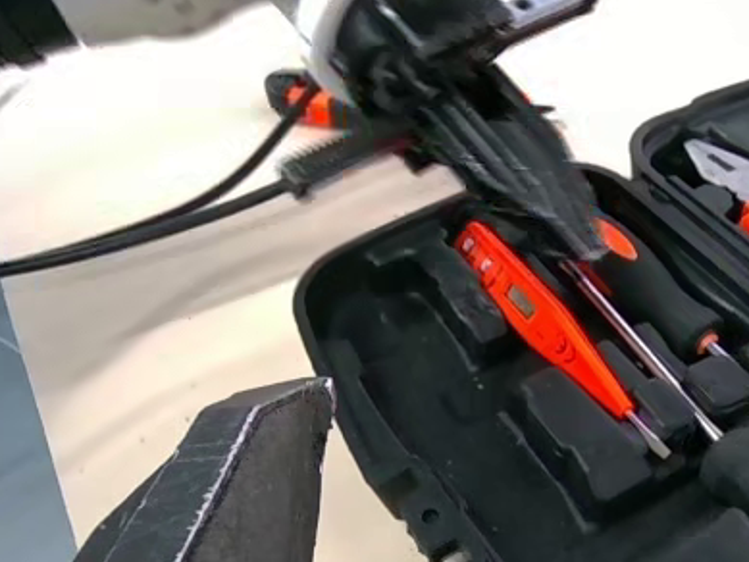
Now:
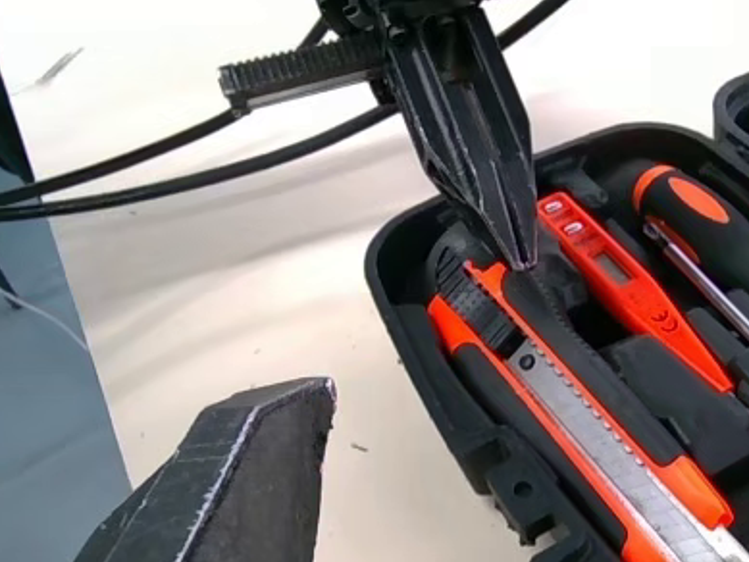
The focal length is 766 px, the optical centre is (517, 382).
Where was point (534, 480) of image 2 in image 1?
[441, 507]
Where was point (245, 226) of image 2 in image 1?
[184, 259]
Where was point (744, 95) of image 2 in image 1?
[660, 134]
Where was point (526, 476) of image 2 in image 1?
[434, 503]
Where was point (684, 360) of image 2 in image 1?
[588, 391]
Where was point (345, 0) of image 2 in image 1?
moved
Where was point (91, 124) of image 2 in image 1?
[36, 156]
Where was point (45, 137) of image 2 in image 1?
out of view
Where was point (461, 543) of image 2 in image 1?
out of view
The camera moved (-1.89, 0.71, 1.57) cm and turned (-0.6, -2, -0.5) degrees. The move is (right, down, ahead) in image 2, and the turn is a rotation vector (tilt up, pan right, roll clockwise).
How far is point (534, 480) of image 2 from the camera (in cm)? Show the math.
Match in image 1: (441, 507)
Lens distortion: small
Without the rotation = (441, 507) rotated by (0.6, 2, 0.5) degrees = (467, 498)
Disparity in x = 467 − 534 = -67 px
Pixels from centre = 467 − 517 = -50 px
Depth = (focal length × move right − pixels from centre × move ahead) / disparity = (766 × (-1.89) − (-50) × 1.57) / (-67) = (-1447.74 − (-78.5)) / (-67) = -1369.24 / (-67) = 20.4 cm
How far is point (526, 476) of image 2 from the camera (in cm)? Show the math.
Match in image 1: (434, 503)
Lens distortion: small
Without the rotation = (434, 503) rotated by (0.6, 2, 0.5) degrees = (460, 494)
Disparity in x = 460 − 526 = -66 px
Pixels from centre = 460 − 517 = -57 px
Depth = (focal length × move right − pixels from centre × move ahead) / disparity = (766 × (-1.89) − (-57) × 1.57) / (-66) = (-1447.74 − (-89.49)) / (-66) = -1358.25 / (-66) = 20.6 cm
